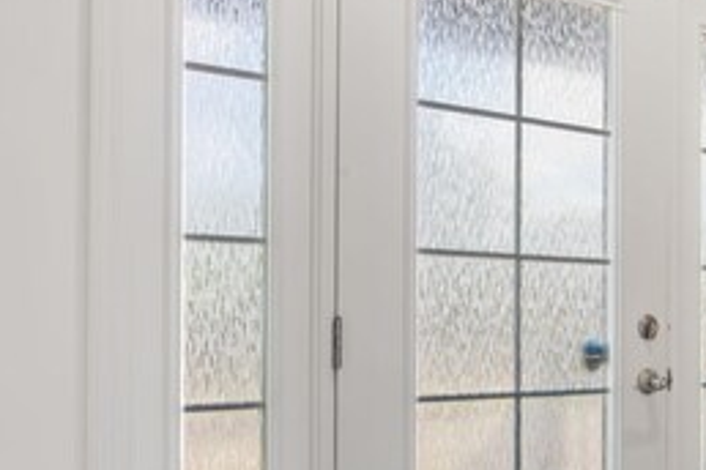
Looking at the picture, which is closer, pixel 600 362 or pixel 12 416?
pixel 12 416

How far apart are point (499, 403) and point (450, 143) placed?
24.1 inches

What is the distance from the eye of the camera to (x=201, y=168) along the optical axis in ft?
6.01

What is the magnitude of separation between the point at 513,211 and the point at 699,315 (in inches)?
25.3

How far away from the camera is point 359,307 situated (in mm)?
1915

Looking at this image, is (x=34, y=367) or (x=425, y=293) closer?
(x=34, y=367)

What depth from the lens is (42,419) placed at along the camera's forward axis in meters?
1.67

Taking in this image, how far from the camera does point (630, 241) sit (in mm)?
2221

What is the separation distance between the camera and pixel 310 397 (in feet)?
6.06

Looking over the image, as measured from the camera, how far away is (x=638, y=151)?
89.0 inches

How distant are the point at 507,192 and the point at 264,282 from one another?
63 cm

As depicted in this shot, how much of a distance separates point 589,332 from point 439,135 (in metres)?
0.62

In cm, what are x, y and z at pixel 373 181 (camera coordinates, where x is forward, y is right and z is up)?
(195, 5, 11)

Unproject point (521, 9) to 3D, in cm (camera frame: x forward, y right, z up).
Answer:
(217, 41, 54)

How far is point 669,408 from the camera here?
2.23 m

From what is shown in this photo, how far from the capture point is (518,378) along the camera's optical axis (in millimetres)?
2090

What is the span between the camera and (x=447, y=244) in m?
2.04

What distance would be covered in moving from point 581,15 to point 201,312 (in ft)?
3.91

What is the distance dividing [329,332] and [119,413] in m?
0.43

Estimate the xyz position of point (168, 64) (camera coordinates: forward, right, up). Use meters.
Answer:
(1.81, -0.33, 0.31)

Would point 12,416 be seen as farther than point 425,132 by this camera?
No
